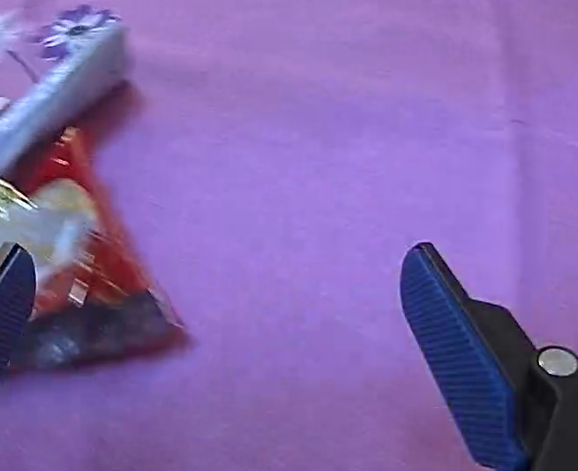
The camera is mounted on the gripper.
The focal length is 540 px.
Query: Who is nearer to the camera, the surface at (62,243) or the surface at (174,116)?
Result: It looks like the surface at (62,243) is nearer.
Query: For this image, determine the depth of the surface at (52,91). In inches, please.
Result: The surface at (52,91) sits about 7.6 in away.
Query: Which is farther from the spot the photo was taken from, the surface at (323,319) or the surface at (10,287)?
Result: The surface at (323,319) is further.
Query: How distant is the surface at (62,243) from the surface at (10,287)? In inches, please.
Result: Roughly 2.3 in in a straight line.
Query: How far does the camera sit from the surface at (402,451)? In inches, please.
Result: I'd estimate 6.2 in.
